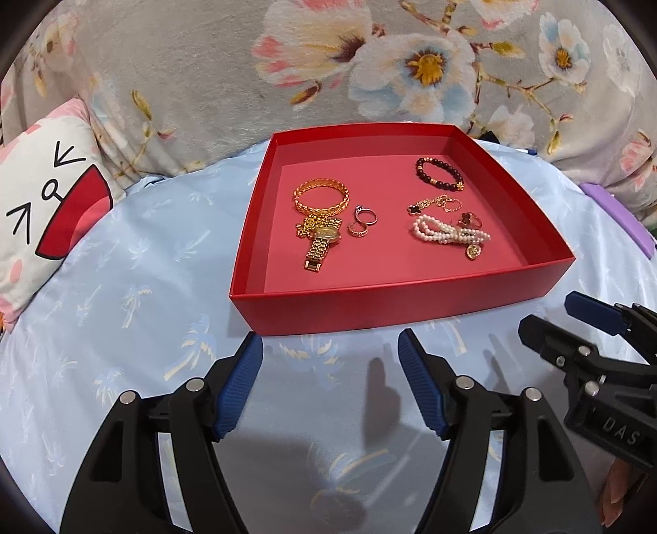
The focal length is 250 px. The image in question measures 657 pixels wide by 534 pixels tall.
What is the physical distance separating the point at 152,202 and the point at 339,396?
36.3 centimetres

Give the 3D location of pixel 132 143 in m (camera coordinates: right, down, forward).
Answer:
(-0.380, -0.238, 0.332)

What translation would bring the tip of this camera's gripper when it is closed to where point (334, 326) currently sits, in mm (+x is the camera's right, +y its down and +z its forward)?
(3, 2, 20)

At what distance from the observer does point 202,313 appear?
17.4 cm

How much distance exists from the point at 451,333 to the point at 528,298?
8.1cm

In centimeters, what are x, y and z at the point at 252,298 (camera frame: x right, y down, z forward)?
(-3.9, 1.7, 12.5)

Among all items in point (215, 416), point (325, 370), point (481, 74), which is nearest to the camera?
point (215, 416)

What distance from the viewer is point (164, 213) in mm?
276

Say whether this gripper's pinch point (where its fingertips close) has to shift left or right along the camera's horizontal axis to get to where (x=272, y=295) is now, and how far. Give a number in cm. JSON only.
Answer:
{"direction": "left", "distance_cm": 2.8}

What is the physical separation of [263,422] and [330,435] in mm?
37

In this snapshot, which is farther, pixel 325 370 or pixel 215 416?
pixel 325 370

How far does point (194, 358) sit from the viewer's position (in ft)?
0.479

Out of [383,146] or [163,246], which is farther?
[383,146]

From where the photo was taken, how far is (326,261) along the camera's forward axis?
0.654 feet

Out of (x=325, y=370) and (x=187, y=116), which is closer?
(x=325, y=370)

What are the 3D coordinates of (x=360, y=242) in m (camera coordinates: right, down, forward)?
(0.027, -0.020, 0.210)

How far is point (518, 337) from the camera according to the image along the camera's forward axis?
13.7cm

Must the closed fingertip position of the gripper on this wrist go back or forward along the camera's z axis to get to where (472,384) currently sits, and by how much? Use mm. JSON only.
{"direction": "back", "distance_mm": 63}

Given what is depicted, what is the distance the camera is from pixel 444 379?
7.4 cm

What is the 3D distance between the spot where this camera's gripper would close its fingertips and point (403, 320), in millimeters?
52

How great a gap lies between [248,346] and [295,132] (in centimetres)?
26.8

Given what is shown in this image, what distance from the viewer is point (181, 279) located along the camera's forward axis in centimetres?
20.1

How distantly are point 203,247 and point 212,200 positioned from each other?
8.6 centimetres

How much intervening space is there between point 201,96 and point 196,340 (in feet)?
1.228

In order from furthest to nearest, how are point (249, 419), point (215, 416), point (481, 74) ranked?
point (481, 74)
point (249, 419)
point (215, 416)

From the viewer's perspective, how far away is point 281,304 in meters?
0.129

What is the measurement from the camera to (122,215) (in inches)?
11.04
